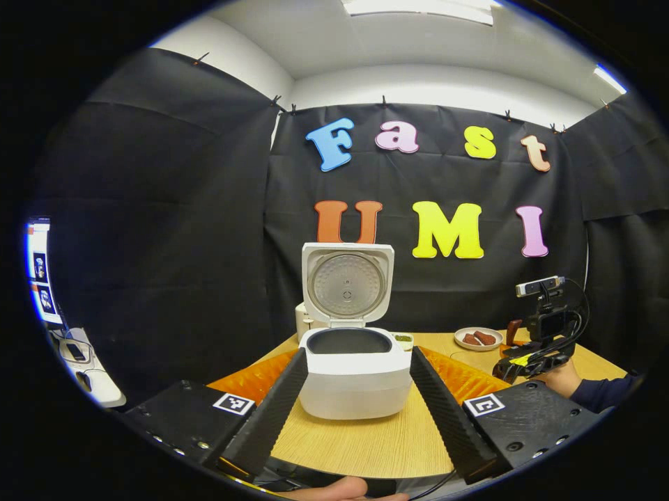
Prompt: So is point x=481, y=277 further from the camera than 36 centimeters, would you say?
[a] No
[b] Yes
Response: b

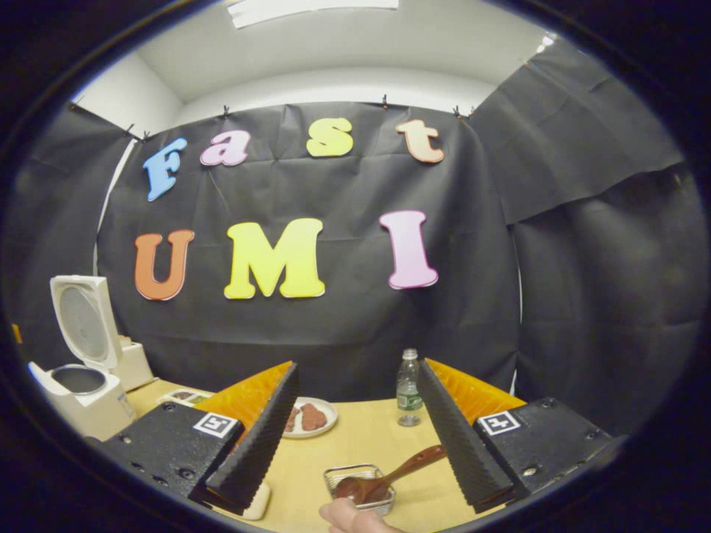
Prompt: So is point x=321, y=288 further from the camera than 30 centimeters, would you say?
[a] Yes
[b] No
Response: a

